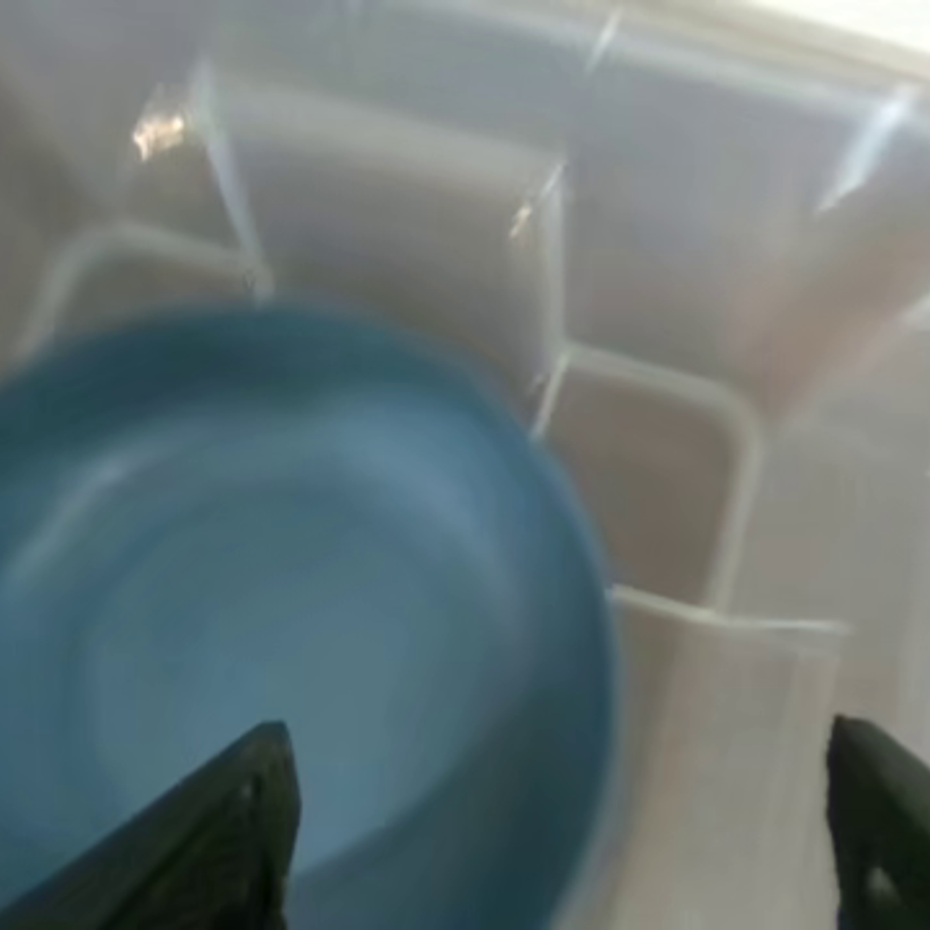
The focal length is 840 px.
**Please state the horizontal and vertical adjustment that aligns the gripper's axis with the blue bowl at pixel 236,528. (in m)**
Left: 0.099 m and down: 0.059 m.

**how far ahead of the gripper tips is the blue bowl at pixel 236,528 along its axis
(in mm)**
About 161 mm.

